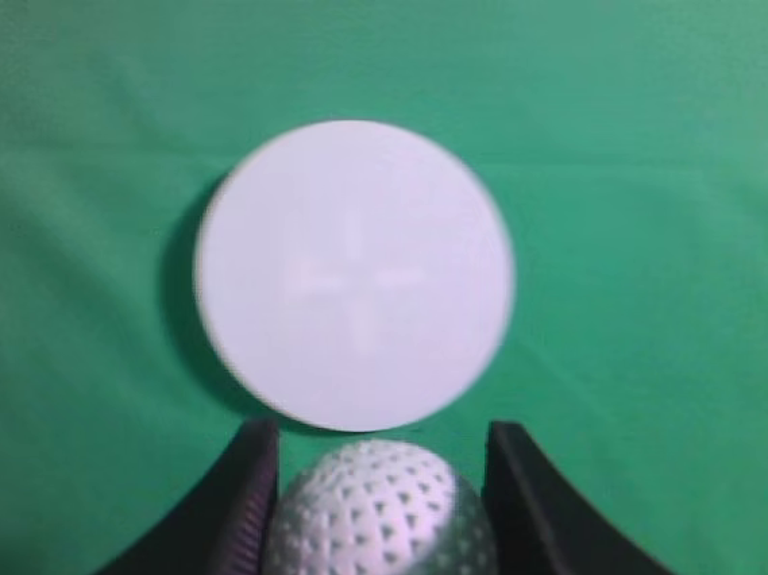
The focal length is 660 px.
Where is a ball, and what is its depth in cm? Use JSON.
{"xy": [379, 559], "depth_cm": 9.4}
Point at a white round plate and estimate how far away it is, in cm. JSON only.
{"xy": [355, 257], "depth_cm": 25.8}
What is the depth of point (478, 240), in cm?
25.7
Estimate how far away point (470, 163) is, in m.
0.260
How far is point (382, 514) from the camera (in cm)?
9.8
